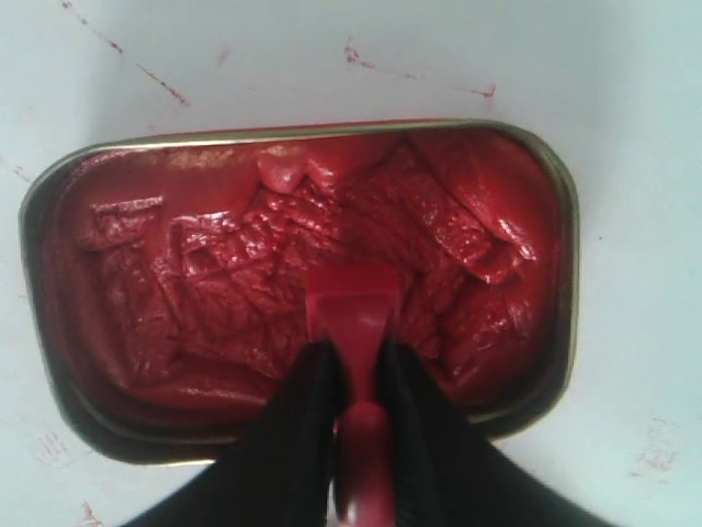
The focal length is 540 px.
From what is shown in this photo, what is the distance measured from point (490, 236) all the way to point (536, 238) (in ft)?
0.041

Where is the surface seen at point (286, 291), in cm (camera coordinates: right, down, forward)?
(-1.7, 1.4, 14.8)

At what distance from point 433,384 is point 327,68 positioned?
8.9cm

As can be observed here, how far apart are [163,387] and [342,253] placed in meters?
0.063

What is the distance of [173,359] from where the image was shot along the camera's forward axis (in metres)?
0.151

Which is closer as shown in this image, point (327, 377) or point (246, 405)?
point (327, 377)

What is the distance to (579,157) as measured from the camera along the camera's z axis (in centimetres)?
14.9

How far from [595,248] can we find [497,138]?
0.044 m

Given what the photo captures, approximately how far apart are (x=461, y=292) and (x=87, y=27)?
0.400 ft

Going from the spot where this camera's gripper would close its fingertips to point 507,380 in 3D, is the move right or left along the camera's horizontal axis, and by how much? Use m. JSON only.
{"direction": "right", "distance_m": 0.042}

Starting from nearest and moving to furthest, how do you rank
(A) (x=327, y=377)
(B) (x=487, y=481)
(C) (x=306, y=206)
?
(B) (x=487, y=481) → (A) (x=327, y=377) → (C) (x=306, y=206)

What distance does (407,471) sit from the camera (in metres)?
0.082

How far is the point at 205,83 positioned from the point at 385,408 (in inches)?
3.82

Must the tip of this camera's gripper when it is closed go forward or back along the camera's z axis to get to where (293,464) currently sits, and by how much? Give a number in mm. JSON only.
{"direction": "back", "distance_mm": 48}

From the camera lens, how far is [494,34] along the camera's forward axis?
0.471 ft

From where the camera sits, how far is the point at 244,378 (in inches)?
6.03

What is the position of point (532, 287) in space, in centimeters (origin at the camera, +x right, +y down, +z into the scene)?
(5.0, 1.3, 14.8)

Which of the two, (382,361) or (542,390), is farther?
(542,390)

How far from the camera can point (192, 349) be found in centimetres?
15.1

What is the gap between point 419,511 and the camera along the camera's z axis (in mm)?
70

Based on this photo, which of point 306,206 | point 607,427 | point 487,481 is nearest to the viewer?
point 487,481

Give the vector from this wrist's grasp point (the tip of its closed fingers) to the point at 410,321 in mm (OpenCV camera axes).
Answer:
(15, -9, 30)

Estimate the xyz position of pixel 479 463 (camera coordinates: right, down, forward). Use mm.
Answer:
(17, 30, 72)

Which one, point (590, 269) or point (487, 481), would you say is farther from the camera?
point (590, 269)

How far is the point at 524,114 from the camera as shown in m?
0.147

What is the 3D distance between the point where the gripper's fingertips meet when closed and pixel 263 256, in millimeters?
45

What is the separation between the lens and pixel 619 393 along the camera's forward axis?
164 millimetres
